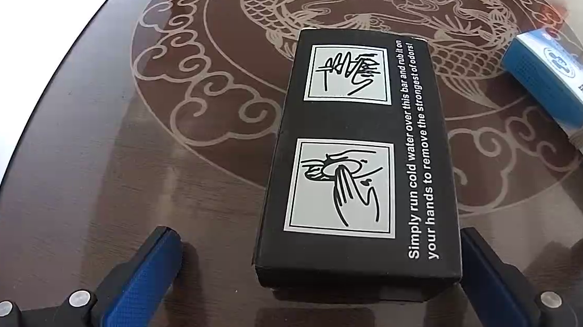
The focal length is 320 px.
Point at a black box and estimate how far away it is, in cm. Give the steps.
Position in the image: (357, 153)
Opposite edges: (272, 164), (451, 164)
Apparent size = 451 - 272 = 179 px
Actual size ~ 5.5 cm
Depth = focal length * actual size / apparent size = 320 * 5.5 / 179 = 9.8 cm
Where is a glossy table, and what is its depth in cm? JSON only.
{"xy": [165, 194], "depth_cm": 12.4}
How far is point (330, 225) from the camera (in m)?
0.082
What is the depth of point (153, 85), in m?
0.160
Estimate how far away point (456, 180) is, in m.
0.124
